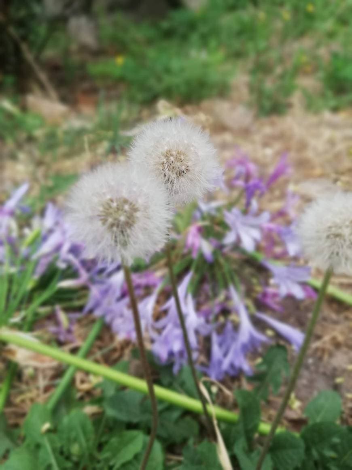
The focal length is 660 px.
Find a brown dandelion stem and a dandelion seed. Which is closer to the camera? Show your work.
Brown dandelion stem: at (187, 341), depth ≈ 31.5 cm
Dandelion seed: at (118, 213), depth ≈ 26.6 cm
Depths: 26.6 < 31.5
Answer: dandelion seed
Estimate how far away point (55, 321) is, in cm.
49.6
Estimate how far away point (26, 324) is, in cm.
46.6
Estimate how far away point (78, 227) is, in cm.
27.2
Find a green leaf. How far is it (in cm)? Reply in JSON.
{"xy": [248, 414], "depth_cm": 37.4}
